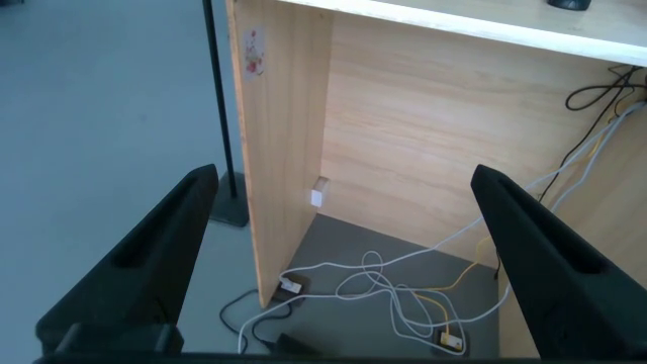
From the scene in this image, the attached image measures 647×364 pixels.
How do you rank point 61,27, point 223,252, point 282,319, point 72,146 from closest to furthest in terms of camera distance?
point 282,319, point 223,252, point 72,146, point 61,27

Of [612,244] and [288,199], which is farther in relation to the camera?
[288,199]

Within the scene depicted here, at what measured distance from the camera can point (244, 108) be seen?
54.0cm

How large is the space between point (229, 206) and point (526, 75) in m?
1.136

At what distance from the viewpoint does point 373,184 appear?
1.185 metres

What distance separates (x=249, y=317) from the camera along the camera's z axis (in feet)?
3.572

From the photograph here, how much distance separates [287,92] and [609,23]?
51.6cm

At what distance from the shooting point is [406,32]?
84.4 centimetres

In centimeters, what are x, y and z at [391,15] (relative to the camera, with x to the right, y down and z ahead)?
(7.6, -18.4, 35.5)

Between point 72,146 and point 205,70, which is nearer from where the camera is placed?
point 72,146

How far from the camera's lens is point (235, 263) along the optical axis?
121.8cm

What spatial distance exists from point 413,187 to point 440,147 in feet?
0.599

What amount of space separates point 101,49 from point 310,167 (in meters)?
2.173

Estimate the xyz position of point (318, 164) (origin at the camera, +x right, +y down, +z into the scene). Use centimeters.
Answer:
(-0.7, -8.1, 117.5)

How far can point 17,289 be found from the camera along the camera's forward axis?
119.6cm

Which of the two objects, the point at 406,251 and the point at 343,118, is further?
the point at 406,251

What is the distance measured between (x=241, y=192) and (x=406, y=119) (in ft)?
2.643

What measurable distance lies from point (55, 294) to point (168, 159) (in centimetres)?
72.9

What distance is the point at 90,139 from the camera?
1.745 meters

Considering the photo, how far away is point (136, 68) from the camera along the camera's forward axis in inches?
86.39

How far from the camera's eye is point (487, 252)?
1.187m

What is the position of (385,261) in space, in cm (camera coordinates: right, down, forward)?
(23.9, 27.3, 123.1)

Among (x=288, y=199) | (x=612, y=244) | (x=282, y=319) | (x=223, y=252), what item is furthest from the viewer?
(x=223, y=252)
